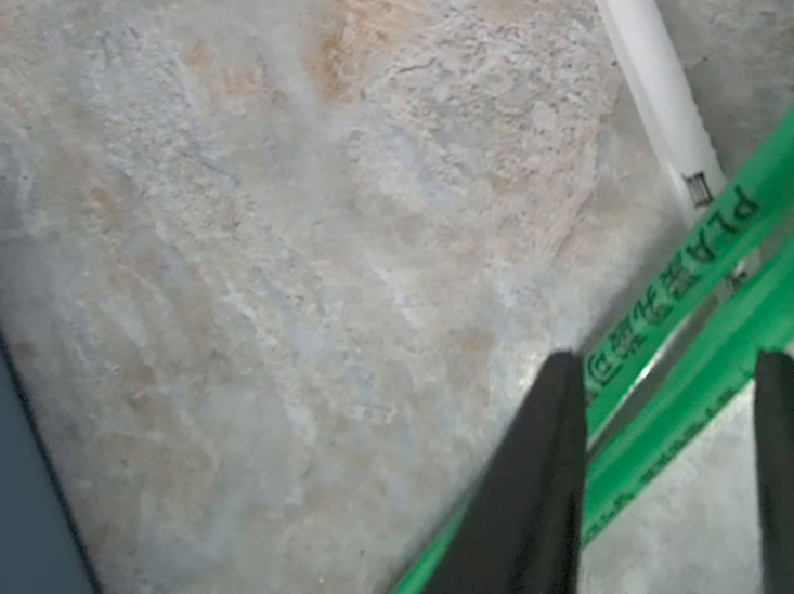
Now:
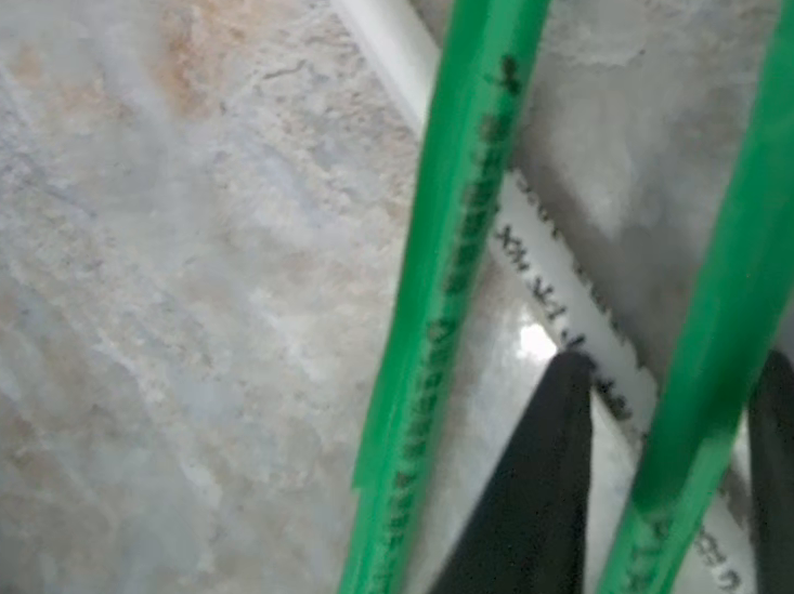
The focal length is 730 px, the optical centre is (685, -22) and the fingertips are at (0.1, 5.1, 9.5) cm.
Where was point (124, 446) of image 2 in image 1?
[234, 388]
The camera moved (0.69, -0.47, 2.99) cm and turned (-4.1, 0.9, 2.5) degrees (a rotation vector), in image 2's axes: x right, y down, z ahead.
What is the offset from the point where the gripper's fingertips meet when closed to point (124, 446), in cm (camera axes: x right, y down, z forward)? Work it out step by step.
Match in image 1: (234, 388)
Lens distortion: small
With the camera's turn undone = (234, 388) rotated by (4.1, -0.9, -2.5) degrees = (252, 344)
Parallax in x = 252 - 124 = 128 px
Pixels from centre = 252 - 685 = -433 px
Depth = (focal length · move right - pixels from centre · move ahead) / parallax = (730 · 0.69 - (-433) · 2.99) / 128 = (503.7 - (-1294.67)) / 128 = 1798.37 / 128 = 14.0 cm
Right of the camera ≈ -10.8 cm
Down from the camera ≈ 8.4 cm
Offset = (right, down, depth) - fingertips = (-10.8, 8.4, 14.0) - (0.1, 5.1, 9.5) = (-10.9, 3.3, 4.5) cm
Between the fingers? no
